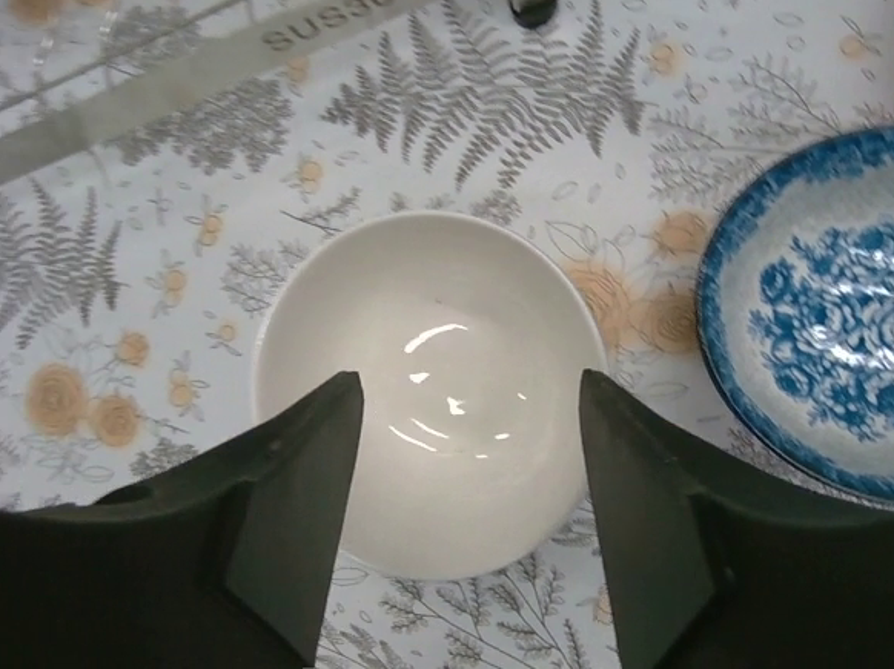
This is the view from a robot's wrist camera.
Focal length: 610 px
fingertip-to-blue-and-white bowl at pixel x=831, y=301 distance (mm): 159
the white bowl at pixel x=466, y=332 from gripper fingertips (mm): 80
